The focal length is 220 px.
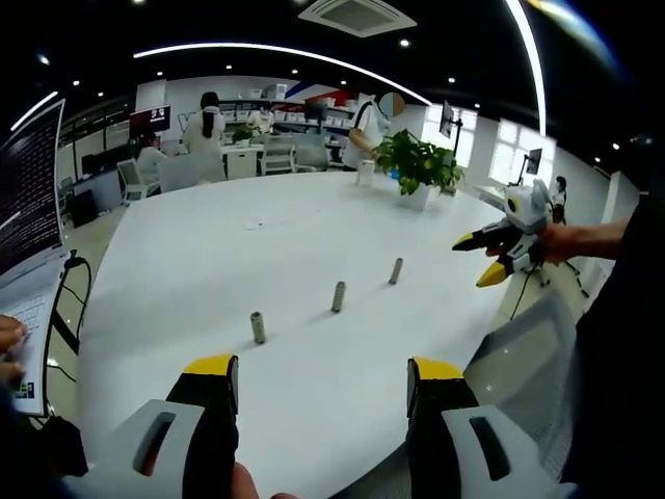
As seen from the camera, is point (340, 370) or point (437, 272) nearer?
point (340, 370)

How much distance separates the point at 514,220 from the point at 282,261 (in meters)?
0.46

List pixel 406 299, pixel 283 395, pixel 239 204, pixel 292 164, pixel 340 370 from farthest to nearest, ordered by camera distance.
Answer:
1. pixel 292 164
2. pixel 239 204
3. pixel 406 299
4. pixel 340 370
5. pixel 283 395

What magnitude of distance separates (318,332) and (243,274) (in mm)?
191

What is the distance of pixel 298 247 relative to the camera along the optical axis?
51.3 centimetres

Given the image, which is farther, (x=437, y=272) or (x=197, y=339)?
(x=437, y=272)

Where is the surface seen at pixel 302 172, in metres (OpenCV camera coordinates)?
(-0.246, -0.876, 2.094)

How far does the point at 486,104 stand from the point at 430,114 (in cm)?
178.6

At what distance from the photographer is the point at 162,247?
44.8cm

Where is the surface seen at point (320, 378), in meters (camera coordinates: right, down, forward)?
(-0.009, 0.153, 0.251)

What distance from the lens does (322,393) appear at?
234mm

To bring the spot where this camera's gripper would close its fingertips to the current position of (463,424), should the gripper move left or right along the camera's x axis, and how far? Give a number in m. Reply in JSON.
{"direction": "right", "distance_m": 0.040}

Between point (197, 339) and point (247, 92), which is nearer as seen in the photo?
point (197, 339)

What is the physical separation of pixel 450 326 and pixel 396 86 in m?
6.12

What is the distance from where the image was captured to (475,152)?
4.17 meters

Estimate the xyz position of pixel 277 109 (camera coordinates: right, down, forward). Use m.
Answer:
(-1.299, -3.931, 4.736)

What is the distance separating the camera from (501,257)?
246 mm

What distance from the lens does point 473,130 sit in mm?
4034

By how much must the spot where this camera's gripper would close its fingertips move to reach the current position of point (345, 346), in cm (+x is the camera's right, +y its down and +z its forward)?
(2.3, 6.8, 18.3)

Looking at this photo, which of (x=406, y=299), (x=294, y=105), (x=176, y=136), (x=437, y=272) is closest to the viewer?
(x=406, y=299)

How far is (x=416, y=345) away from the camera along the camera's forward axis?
1.003ft

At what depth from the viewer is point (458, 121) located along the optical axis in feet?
5.34

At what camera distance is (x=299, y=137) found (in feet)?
7.58

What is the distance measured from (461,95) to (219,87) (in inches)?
232.88

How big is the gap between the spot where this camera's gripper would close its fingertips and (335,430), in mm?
155

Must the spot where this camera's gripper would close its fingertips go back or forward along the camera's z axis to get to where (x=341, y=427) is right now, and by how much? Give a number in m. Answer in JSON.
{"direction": "forward", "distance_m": 0.081}

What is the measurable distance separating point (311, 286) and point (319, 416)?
0.24 metres
